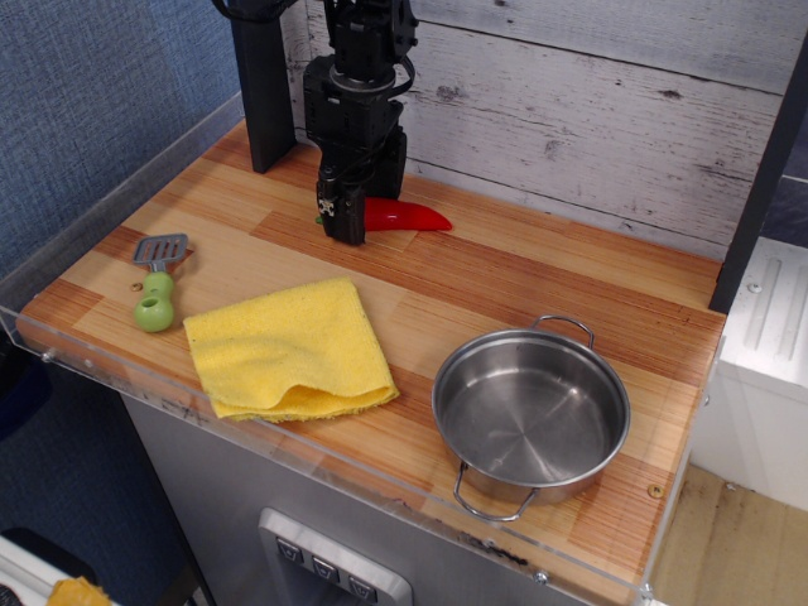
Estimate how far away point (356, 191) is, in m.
0.475
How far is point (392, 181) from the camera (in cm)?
53.9
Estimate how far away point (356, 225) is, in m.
0.492
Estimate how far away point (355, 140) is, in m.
0.479
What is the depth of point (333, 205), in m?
0.471
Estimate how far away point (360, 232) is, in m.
0.503
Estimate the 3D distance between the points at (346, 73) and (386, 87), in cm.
2.5
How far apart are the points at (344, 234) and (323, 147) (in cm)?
6.0
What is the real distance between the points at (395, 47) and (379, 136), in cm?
6.3
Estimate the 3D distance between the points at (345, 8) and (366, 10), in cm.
2.1
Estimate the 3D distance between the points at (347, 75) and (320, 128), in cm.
4.4
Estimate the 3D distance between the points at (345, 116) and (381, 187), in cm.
8.5
